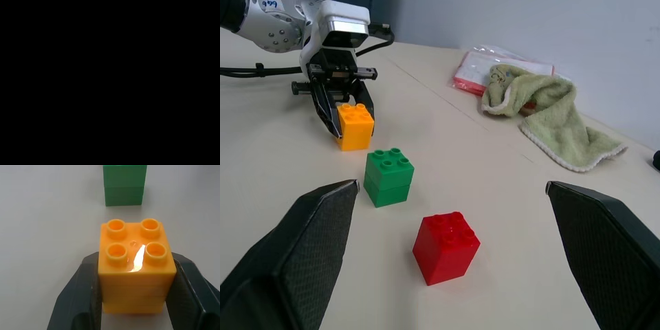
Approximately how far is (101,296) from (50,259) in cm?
5.7

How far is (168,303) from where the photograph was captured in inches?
3.31

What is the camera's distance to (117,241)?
0.083m

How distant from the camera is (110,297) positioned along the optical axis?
0.085 m

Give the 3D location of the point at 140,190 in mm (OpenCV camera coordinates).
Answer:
(25, -46, 144)

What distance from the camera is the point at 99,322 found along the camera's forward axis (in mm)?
73

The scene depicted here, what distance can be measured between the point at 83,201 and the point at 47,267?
0.073 m

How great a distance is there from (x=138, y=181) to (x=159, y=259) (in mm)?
88

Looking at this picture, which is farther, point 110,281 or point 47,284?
point 47,284

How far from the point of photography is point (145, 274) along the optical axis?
0.232 ft

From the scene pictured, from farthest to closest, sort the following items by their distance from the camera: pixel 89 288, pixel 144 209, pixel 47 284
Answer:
pixel 144 209 → pixel 47 284 → pixel 89 288

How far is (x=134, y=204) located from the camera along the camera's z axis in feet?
0.507

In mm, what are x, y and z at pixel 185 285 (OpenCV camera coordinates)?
(27, 14, 66)

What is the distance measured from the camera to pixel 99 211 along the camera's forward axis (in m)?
0.154

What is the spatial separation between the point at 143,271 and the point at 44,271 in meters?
0.072

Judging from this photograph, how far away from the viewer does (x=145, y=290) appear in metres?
0.080

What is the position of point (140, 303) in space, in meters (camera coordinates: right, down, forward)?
(0.015, 0.027, 0.088)

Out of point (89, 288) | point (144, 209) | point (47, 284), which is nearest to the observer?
point (89, 288)

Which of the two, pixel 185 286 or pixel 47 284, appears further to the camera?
pixel 47 284

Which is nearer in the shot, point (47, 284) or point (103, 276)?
point (103, 276)

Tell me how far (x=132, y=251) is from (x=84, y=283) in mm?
26

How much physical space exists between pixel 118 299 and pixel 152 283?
0.066 ft

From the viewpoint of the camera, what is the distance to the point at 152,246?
0.075 metres
